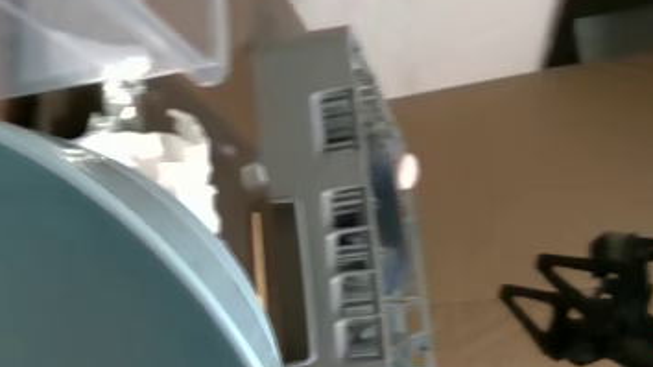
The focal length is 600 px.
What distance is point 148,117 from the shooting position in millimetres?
368

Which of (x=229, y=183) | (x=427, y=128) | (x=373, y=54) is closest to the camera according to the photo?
(x=229, y=183)

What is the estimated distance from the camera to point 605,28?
1135mm

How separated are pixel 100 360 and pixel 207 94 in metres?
0.370

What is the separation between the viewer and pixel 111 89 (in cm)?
28.5

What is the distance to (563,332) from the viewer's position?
586mm

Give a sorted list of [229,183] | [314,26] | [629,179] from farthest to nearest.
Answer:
[629,179] → [314,26] → [229,183]

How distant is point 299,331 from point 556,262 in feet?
0.772

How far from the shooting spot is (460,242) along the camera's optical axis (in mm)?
1131

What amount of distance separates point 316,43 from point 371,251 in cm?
20.8

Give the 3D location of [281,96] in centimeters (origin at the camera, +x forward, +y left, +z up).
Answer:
(58.3, 4.4, 8.3)

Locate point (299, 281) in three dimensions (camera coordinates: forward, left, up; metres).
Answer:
(0.544, 0.025, -0.090)

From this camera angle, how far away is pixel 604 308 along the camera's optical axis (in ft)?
1.698

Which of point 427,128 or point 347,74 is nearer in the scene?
point 347,74

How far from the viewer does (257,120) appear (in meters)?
0.581

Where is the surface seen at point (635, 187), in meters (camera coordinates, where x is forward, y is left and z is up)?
(1.073, -0.540, -0.008)

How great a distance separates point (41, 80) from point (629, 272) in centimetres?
49.6

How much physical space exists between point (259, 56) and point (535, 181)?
69.8 centimetres

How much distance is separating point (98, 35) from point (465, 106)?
3.459 ft

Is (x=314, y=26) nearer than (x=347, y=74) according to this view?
No

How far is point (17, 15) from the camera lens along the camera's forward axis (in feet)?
0.554

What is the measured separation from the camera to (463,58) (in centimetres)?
106.4

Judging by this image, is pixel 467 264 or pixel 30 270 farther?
pixel 467 264
